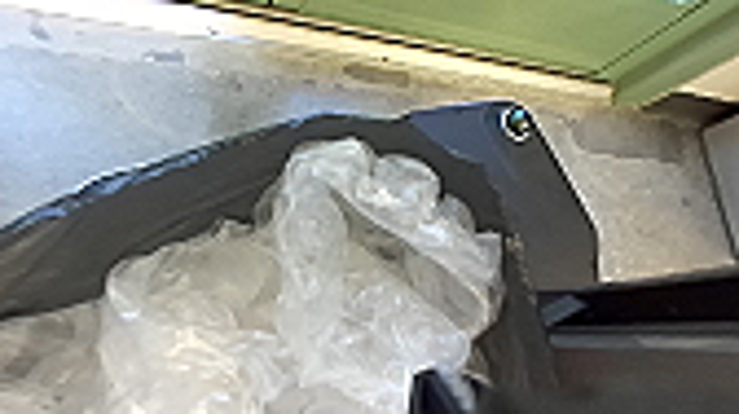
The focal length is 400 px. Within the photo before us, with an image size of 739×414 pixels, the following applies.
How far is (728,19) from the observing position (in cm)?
104.5

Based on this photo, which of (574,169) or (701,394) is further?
(574,169)

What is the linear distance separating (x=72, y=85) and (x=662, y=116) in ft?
5.183

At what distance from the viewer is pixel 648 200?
1.153 meters

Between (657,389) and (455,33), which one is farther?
(455,33)

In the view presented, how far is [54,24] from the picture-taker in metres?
0.691

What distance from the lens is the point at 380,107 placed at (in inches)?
34.62

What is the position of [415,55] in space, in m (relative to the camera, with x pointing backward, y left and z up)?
(-0.961, -0.112, 0.367)

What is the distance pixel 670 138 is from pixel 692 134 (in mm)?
120

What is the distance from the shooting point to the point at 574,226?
578mm

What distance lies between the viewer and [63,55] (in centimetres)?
68.5

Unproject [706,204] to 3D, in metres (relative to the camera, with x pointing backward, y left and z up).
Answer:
(-1.247, -1.056, 0.007)

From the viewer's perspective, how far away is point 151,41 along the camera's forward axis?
2.436ft

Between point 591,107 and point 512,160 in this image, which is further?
point 591,107

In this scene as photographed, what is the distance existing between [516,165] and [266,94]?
1.630 ft

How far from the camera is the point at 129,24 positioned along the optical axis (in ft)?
2.415

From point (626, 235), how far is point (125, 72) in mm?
1234

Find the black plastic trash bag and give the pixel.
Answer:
(164, 209)
